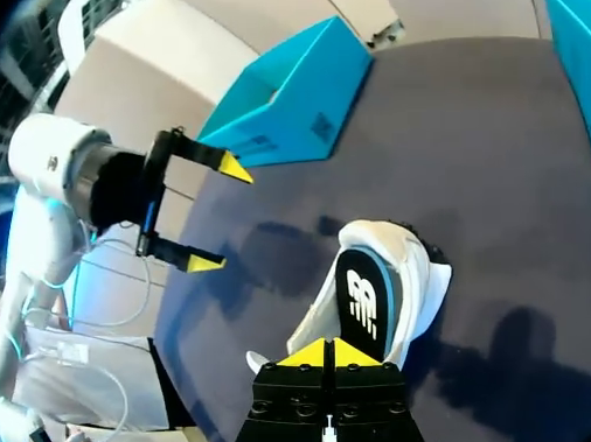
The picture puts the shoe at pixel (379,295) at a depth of 6.3in.
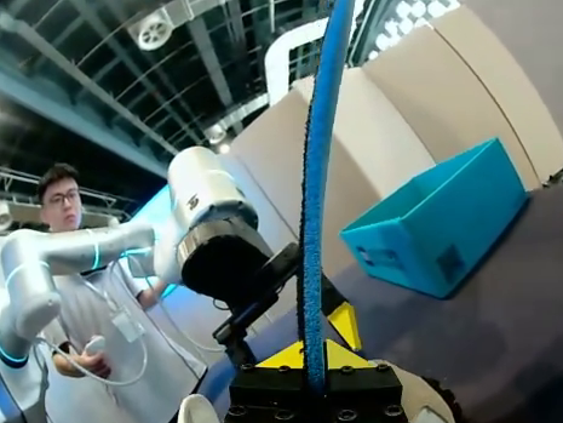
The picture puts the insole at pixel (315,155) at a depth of 2.9in.
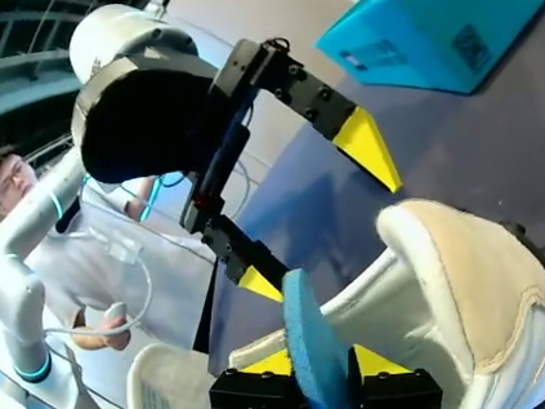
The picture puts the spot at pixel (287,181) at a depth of 24.4in.
